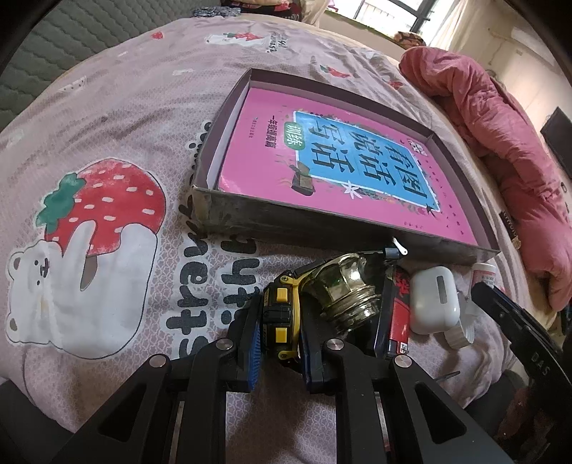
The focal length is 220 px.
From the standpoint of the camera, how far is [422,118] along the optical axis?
0.383 metres

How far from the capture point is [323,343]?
0.077 m

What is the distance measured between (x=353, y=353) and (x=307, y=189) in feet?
0.398

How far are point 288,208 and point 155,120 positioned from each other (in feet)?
0.560

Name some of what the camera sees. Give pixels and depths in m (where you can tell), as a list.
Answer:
- glass ornament (343,289)
- red lighter (398,321): 0.131 m
- shallow grey box (286,221): 0.120 m
- pink book (340,157): 0.191 m
- white earbud case (434,299): 0.132 m

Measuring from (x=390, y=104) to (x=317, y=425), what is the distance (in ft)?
1.689

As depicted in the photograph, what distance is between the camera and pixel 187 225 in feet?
0.414

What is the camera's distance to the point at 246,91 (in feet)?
0.700

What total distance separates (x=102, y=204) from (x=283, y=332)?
0.464ft

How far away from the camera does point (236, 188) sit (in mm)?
143

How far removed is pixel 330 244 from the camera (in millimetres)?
141

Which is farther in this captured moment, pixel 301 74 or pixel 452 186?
pixel 301 74

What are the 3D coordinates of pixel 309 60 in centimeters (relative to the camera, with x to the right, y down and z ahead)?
(5.8, -39.2, 34.5)

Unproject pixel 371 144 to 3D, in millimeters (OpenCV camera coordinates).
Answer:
(103, -115, 221)

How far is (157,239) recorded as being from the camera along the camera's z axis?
115 millimetres

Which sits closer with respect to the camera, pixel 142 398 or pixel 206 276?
pixel 142 398

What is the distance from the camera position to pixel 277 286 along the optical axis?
0.329 ft

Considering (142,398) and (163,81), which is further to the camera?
(163,81)
